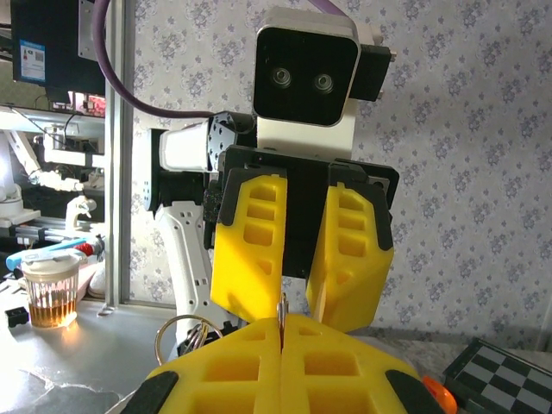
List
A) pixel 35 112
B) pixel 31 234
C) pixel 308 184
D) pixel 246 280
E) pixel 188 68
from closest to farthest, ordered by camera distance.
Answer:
pixel 246 280
pixel 308 184
pixel 188 68
pixel 35 112
pixel 31 234

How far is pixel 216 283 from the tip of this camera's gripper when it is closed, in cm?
4.1

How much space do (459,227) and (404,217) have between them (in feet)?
0.417

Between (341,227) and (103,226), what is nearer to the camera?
(341,227)

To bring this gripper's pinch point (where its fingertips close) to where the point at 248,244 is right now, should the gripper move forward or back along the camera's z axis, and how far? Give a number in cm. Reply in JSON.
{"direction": "forward", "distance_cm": 2.5}

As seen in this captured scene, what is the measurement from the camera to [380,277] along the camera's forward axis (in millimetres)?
122

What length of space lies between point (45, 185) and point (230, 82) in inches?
31.11

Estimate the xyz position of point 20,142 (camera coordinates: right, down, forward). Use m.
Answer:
(-0.803, -0.202, 1.042)

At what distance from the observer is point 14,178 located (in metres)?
1.120

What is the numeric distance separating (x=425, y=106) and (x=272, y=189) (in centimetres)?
65.5

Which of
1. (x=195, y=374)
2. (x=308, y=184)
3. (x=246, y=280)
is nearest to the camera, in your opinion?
(x=195, y=374)

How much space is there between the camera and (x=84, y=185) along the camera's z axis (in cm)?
111.3

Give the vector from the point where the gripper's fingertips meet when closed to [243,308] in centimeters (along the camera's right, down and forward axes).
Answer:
(-1.3, -0.1, 2.3)

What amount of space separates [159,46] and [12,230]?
32.76 inches

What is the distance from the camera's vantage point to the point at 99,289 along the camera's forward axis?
2.492 ft

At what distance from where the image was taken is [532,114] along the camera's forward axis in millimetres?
696

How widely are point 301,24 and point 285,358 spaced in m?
0.126

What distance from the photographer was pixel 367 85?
15.8 centimetres

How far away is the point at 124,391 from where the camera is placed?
0.507 meters

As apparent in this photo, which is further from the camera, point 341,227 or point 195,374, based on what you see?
point 341,227

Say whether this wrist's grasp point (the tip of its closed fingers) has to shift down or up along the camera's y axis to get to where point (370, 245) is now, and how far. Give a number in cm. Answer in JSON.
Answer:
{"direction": "up", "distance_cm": 2.1}

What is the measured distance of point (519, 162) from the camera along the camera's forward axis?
2.350 feet

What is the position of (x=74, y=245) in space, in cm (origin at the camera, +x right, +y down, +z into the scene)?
(-57.9, 10.9, 95.6)

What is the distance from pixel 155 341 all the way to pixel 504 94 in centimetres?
83.6

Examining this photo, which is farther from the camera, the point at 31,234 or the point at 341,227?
the point at 31,234

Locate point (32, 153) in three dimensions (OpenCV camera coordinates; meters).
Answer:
(-0.782, -0.171, 1.064)

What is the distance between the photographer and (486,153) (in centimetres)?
71.1
